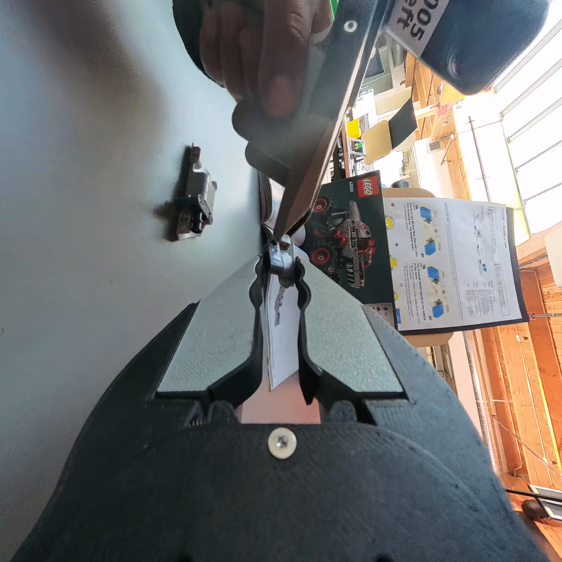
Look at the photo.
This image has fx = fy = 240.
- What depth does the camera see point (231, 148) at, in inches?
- Somewhere near 9.5 inches.
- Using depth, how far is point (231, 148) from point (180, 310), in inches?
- Estimated: 7.0 inches.
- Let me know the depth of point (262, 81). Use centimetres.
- The depth is 12.1 centimetres.
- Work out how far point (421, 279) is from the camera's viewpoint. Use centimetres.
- Point (421, 279) sits about 49.6 centimetres away.
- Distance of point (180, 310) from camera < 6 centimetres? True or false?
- false
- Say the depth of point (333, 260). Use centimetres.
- Looks like 37.8 centimetres.
